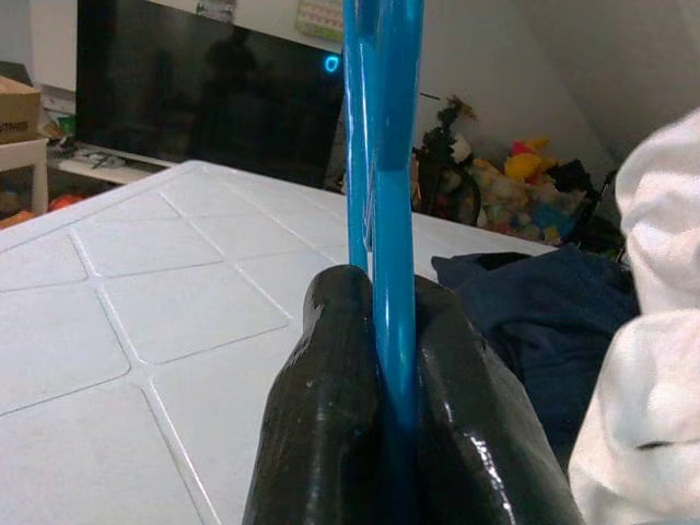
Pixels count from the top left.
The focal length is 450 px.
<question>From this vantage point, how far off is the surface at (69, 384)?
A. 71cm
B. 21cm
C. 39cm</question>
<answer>B. 21cm</answer>
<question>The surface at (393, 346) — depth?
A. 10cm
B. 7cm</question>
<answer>B. 7cm</answer>
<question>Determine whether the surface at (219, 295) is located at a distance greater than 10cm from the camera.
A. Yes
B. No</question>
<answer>A. Yes</answer>
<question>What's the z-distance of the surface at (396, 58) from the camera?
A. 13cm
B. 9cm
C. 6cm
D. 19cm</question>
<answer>C. 6cm</answer>
